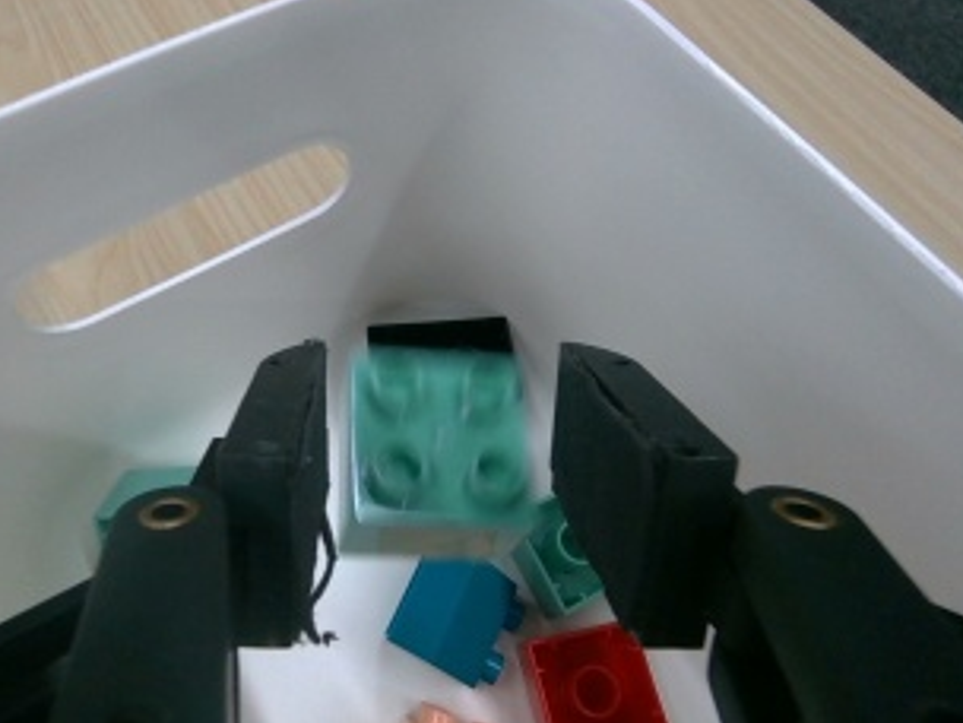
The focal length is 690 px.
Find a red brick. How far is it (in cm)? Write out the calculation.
Location: (590, 686)
Edges: (537, 695), (652, 674)
Size in pixels = sqrt((652 - 537)**2 + (695 - 674)**2) = 117 px
Physical size ~ 3.2 cm
Distance from the camera = focal length * physical size / size in pixels = 690 * 3.2 / 117 = 18.9 cm
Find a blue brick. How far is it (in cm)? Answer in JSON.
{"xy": [457, 616], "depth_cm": 19.6}
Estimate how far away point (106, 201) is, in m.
0.14
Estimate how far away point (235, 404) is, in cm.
23.4
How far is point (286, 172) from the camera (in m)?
0.29
